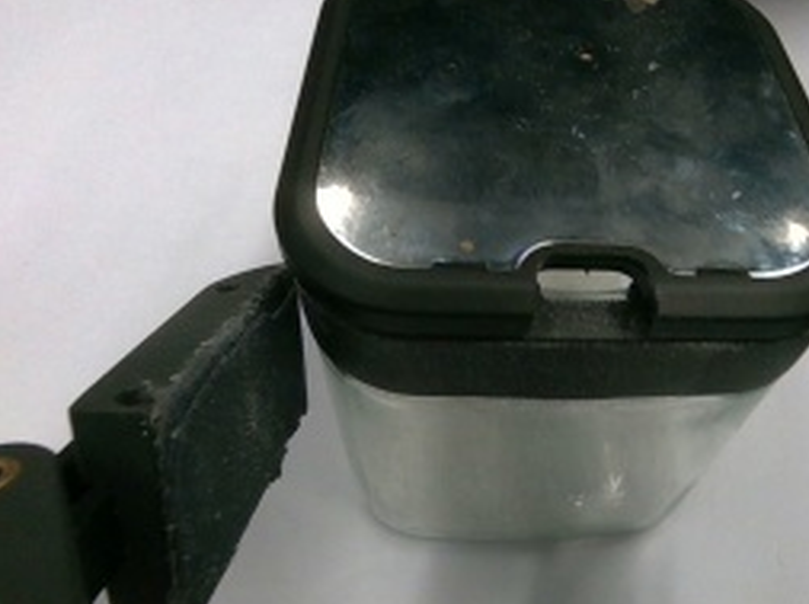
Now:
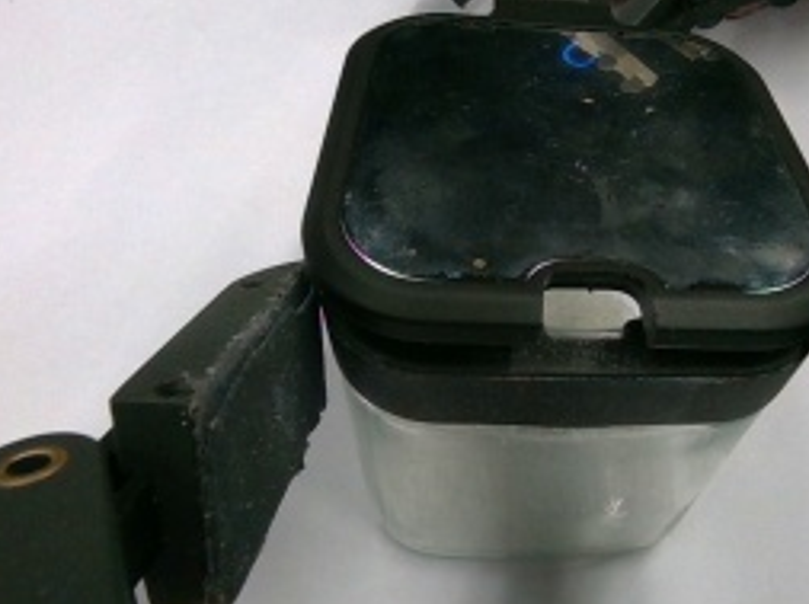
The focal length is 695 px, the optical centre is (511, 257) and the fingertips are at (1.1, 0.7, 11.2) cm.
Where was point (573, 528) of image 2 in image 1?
[570, 507]
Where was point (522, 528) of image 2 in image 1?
[516, 507]
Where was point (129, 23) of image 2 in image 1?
out of view
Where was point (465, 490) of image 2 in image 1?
[455, 467]
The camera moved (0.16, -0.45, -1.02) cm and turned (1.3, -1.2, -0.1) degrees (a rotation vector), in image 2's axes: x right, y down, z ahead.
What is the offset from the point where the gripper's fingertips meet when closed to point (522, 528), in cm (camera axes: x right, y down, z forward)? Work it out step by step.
In image 1: (516, 507)
Lens distortion: small
With the camera's turn undone = (516, 507) rotated by (-1.3, 1.2, 0.1) degrees = (530, 525)
Disparity in x = 530 − 522 = 8 px, too small to triangulate
Estimated depth ≈ 12.6 cm
Right of the camera = (x − centre x) × depth ÷ focal length = (522 − 511) × 12.6 ÷ 695 = 0.2 cm
Down from the camera = (y − centre y) × depth ÷ focal length = (528 − 257) × 12.6 ÷ 695 = 4.9 cm
Offset = (right, down, depth) − fingertips = (0.2, 4.9, 12.6) − (1.1, 0.7, 11.2) = (-0.9, 4.2, 1.4) cm
If I closed now, would that point be between the fingertips? no
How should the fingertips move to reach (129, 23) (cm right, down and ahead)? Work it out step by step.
In image 1: out of view, so can't triangulate
Estimated depth ≈ 27.0 cm
Right of the camera ≈ -15.0 cm
Down from the camera ≈ -9.2 cm
Offset = (right, down, depth) − fingertips = (-15.0, -9.2, 27.0) − (1.1, 0.7, 11.2) = (-16.1, -9.9, 15.8) cm
If I closed now, would that point be between the fingertips? no
